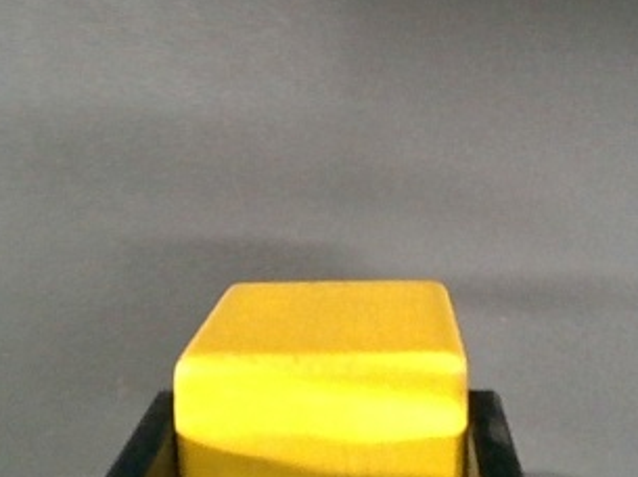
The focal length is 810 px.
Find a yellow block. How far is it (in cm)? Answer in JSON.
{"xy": [323, 394], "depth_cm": 13.7}
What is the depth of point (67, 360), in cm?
28.6
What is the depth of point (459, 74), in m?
0.27
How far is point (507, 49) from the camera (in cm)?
26.5
